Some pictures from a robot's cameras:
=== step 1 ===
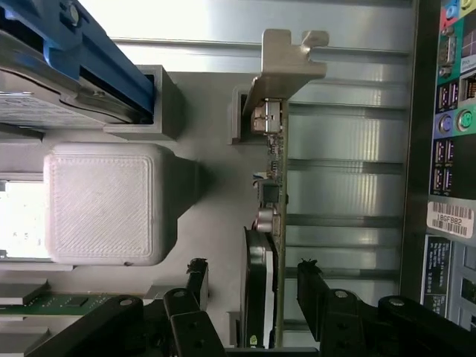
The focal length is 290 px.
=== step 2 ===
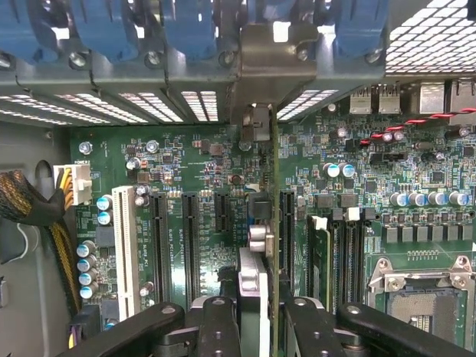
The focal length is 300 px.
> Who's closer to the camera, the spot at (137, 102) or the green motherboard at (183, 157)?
Should be the spot at (137, 102).
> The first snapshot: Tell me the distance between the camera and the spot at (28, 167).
The spot at (28, 167) sits about 20.2 cm away.
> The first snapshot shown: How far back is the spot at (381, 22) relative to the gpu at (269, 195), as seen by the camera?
7.1 cm.
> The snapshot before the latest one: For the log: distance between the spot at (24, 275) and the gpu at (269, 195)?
18.9 cm or so.
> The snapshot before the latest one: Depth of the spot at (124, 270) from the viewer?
20.7 cm.
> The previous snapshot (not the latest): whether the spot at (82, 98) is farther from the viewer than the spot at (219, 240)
no
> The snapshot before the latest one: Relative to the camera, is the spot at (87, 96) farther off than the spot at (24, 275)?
no
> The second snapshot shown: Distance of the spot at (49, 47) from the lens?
About 7.5 cm.
